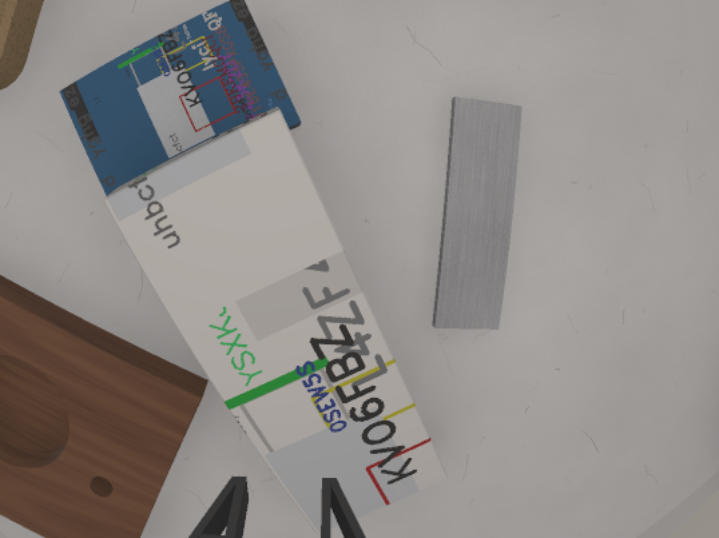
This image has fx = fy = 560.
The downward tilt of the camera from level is 77 degrees.
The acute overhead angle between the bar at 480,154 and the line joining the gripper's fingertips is 87 degrees.
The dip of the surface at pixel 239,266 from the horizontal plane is 9 degrees.
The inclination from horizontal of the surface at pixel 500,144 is 0 degrees.
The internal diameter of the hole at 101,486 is 0.009 meters.
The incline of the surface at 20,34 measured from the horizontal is 90 degrees.
